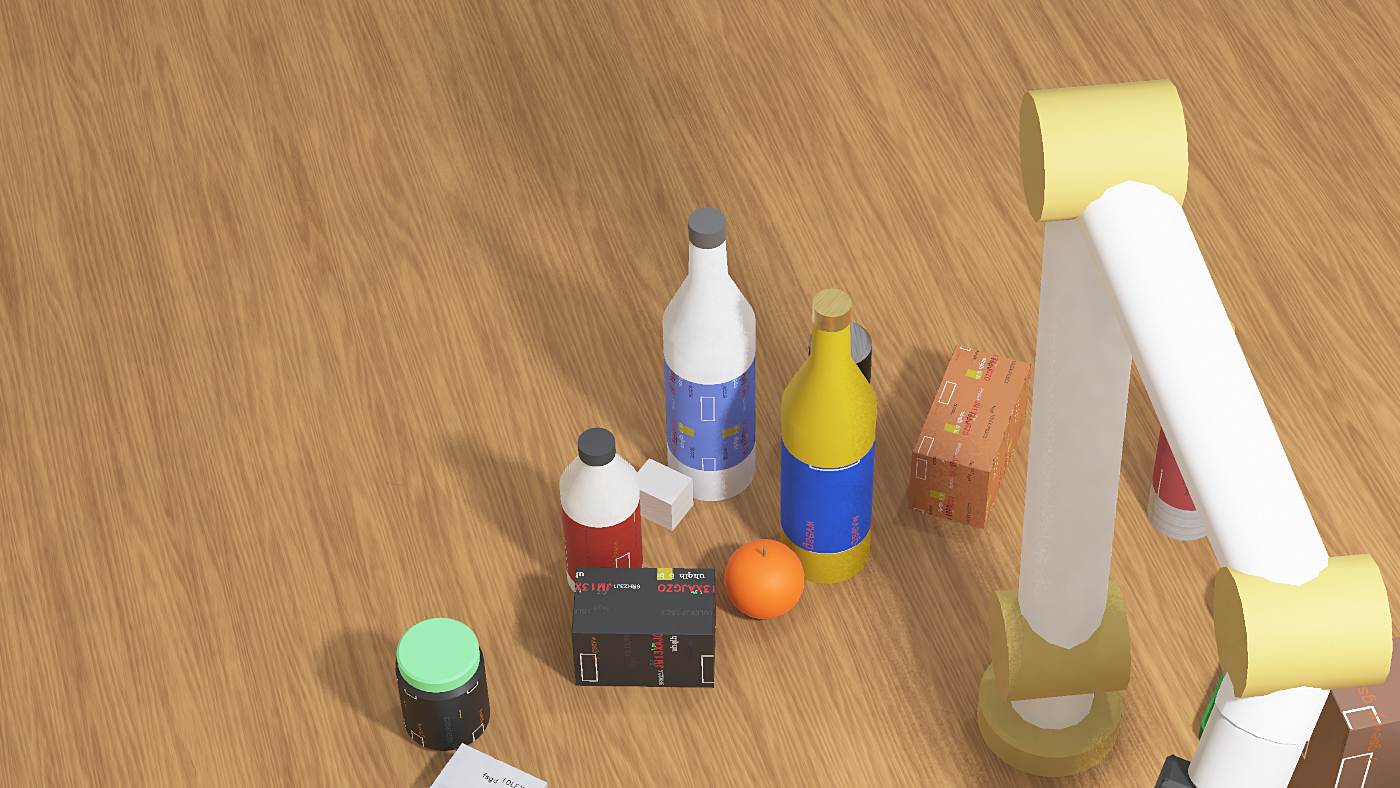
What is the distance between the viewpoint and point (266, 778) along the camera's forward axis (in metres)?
2.213

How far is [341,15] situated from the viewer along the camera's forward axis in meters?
2.828

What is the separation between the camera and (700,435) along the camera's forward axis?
2.333 meters

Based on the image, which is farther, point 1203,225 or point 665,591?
point 1203,225

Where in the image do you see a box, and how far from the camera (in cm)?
(644, 627), 221.6 cm

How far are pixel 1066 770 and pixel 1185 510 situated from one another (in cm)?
26.8

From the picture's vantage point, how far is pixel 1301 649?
5.825ft

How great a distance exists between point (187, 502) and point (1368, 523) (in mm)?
1010

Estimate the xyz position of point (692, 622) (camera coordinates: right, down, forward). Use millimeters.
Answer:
(-6, 182, 2219)

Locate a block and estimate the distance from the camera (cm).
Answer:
(664,494), 235.6 cm

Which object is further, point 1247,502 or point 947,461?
point 947,461

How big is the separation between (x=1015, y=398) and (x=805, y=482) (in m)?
0.231

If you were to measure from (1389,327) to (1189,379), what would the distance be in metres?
0.786

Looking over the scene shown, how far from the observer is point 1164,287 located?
5.905 ft

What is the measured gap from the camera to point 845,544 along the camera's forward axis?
230.0 centimetres

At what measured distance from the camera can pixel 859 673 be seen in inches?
89.47

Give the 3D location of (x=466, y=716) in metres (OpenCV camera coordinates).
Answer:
(-0.184, 0.254, 2.197)

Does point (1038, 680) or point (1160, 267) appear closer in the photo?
point (1160, 267)

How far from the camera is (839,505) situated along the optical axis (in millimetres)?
2259
